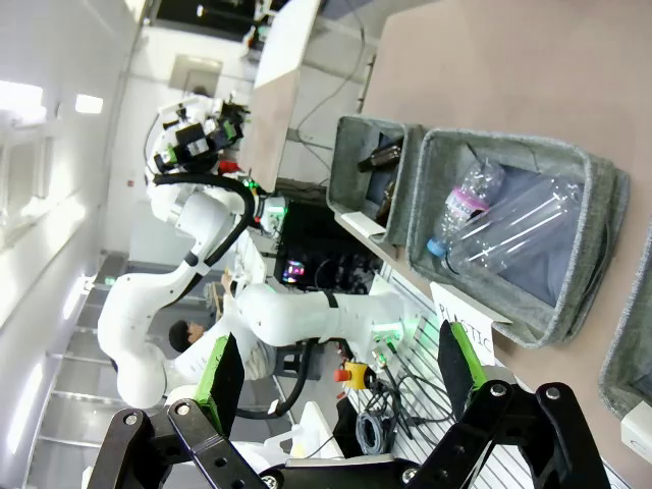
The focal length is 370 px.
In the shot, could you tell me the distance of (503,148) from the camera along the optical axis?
462 mm

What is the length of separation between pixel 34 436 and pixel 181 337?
64.10 inches

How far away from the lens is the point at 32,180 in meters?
2.423

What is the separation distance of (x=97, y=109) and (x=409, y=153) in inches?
181.61

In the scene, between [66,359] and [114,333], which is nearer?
[114,333]

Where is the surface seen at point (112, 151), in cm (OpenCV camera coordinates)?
(-315.0, -147.8, 471.2)

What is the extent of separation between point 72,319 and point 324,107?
3.599 metres

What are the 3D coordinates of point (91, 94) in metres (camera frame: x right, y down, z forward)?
(-2.724, -1.823, 3.422)

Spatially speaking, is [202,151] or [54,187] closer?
[202,151]

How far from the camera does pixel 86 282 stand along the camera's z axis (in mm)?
4080

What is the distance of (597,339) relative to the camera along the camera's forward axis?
346 millimetres

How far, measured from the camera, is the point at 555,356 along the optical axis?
39.9 cm

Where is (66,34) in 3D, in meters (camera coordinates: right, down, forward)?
(-2.425, -2.031, 2.414)

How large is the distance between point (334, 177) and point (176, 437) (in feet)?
2.667

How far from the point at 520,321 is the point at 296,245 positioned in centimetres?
177.1

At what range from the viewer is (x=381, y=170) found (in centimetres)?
83.1

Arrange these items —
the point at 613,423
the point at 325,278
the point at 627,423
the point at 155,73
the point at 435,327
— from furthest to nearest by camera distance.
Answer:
the point at 155,73 → the point at 325,278 → the point at 435,327 → the point at 613,423 → the point at 627,423

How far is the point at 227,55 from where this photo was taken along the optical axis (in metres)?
5.007

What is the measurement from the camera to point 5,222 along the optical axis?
2.041 meters

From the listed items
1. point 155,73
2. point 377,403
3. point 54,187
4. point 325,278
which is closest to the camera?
point 377,403

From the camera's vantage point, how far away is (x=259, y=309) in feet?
2.531

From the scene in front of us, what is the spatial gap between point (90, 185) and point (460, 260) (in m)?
4.749

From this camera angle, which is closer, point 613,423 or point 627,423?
point 627,423
